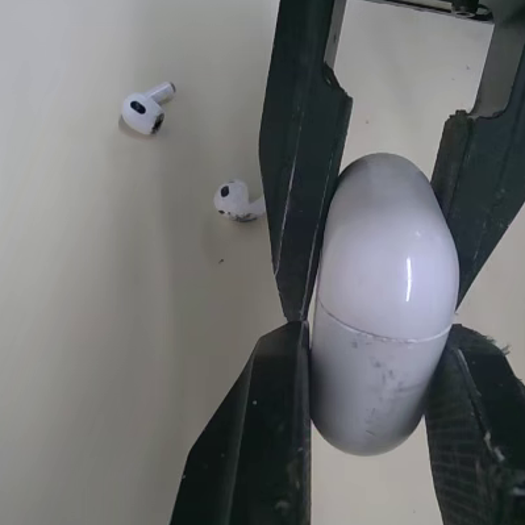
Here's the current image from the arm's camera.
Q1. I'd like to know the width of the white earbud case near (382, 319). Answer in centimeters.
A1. Maybe 2cm.

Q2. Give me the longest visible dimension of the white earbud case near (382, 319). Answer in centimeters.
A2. About 5cm, I think.

